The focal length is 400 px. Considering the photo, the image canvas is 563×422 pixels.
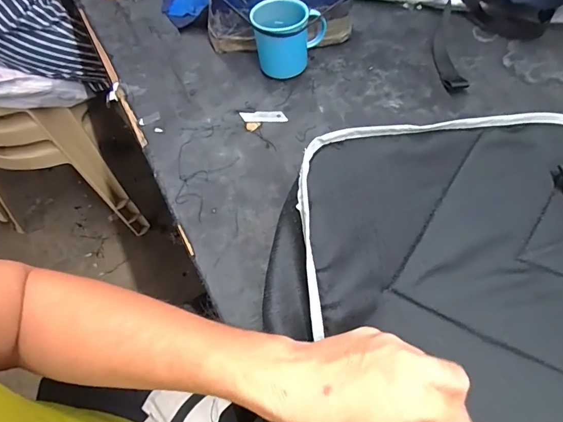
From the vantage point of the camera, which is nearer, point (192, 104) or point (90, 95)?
point (192, 104)

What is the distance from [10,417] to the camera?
242 millimetres

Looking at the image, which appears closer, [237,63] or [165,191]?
[165,191]

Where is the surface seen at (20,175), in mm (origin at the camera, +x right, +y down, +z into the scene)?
(-892, -122, 1399)

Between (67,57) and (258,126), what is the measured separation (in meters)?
0.556

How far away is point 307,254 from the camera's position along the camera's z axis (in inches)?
13.69

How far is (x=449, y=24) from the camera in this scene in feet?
1.995

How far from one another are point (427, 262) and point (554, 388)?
0.457 feet

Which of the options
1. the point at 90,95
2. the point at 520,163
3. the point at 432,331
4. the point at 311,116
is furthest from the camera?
the point at 90,95

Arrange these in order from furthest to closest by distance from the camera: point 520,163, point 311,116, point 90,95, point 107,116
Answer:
point 107,116
point 90,95
point 311,116
point 520,163

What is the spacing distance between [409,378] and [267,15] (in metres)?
0.483

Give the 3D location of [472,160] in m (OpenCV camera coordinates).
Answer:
(0.199, -0.052, 0.414)

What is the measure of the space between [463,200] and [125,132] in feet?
4.423

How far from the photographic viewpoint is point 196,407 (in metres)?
0.459

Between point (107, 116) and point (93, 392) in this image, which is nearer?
point (93, 392)

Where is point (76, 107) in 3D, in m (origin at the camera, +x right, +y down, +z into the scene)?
(-0.481, -0.242, 0.957)

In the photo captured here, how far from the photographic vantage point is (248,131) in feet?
1.734

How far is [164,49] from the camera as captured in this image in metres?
0.615

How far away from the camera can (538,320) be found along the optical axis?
35.4 centimetres

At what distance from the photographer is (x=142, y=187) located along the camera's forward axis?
145.6cm

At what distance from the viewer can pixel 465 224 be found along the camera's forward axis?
394mm

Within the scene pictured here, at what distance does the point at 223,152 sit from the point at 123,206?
839 mm

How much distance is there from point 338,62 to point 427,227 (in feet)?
1.031
